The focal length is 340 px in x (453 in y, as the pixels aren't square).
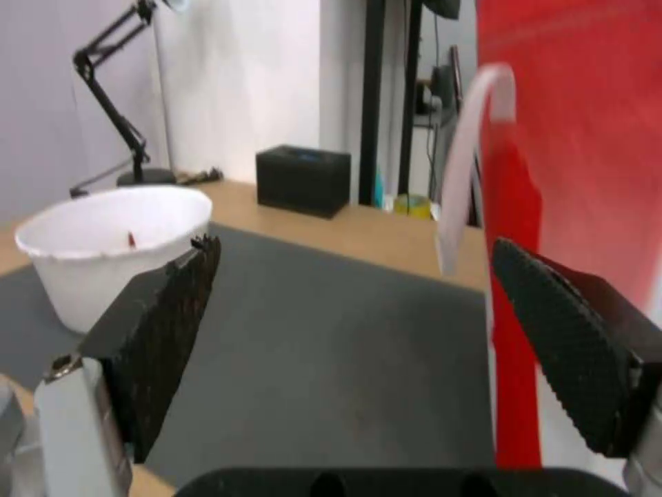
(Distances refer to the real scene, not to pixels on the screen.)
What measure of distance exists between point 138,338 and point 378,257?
555 mm

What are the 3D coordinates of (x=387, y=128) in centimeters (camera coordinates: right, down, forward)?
(22.3, -36.6, 136.2)

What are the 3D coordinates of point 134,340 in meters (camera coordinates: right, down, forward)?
(-0.047, 0.016, 0.079)

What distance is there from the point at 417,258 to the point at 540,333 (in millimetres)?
529

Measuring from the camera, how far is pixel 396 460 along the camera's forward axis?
31.8cm

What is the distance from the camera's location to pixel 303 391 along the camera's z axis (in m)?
0.38

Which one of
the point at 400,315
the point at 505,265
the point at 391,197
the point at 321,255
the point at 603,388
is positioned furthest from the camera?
the point at 391,197

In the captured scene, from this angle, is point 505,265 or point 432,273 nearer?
point 505,265

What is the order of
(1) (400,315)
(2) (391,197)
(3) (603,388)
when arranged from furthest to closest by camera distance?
(2) (391,197), (1) (400,315), (3) (603,388)

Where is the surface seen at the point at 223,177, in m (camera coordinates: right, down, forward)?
(-0.328, -0.161, 1.010)

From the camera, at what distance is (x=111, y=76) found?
3.376ft

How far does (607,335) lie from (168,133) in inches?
46.12

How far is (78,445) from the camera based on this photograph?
0.202 feet

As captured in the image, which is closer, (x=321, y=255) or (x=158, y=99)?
(x=321, y=255)

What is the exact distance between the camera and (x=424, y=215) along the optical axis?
1.06m

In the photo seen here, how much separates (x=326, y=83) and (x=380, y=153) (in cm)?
51.4

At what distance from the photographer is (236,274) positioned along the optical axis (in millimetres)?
571

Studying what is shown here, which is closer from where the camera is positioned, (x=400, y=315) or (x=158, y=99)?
(x=400, y=315)

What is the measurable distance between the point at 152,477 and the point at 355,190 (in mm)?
897

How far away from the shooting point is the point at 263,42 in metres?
0.87

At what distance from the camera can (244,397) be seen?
1.217 ft

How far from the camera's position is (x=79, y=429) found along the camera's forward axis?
2.48 inches

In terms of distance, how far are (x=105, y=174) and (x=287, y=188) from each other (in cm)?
76.2
